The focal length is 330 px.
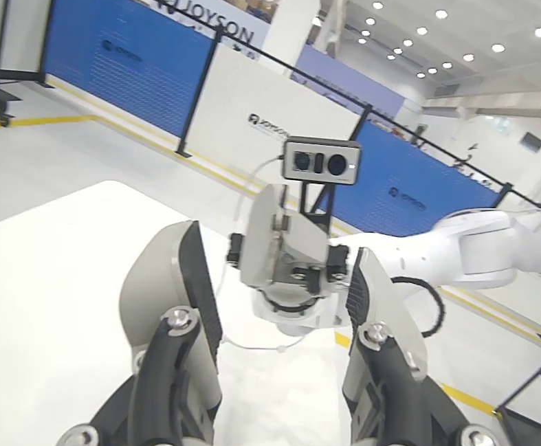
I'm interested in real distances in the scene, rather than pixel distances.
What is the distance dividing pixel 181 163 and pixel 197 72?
2.842ft

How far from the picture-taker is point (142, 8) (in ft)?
10.352

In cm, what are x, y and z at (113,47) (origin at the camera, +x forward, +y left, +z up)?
(331.5, 150.1, 167.4)

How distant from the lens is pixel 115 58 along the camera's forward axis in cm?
334.7

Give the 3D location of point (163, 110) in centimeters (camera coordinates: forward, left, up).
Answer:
(346.8, 107.9, 113.0)

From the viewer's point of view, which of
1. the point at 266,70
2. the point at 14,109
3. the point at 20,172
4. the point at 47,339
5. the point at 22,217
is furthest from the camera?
the point at 266,70

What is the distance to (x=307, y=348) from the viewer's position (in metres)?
0.583

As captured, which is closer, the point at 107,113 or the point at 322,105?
the point at 322,105

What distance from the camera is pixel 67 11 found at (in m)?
3.261

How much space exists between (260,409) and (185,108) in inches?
134.45

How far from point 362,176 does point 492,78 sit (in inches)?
183.78

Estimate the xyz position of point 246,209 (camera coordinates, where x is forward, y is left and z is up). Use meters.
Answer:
(3.135, 0.223, 0.125)

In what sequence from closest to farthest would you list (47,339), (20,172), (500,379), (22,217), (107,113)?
(47,339) < (22,217) < (20,172) < (500,379) < (107,113)

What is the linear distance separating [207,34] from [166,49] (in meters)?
0.506

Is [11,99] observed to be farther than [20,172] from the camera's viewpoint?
Yes

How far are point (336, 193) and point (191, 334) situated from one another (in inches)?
136.29

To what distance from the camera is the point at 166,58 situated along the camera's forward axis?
3.285 meters

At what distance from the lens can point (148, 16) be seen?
3176 mm

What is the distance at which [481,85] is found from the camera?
6.202 m

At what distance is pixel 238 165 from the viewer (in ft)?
11.589

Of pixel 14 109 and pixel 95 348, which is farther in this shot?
pixel 14 109

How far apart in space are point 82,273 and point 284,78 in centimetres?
302.3

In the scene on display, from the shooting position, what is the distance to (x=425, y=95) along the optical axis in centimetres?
671.0
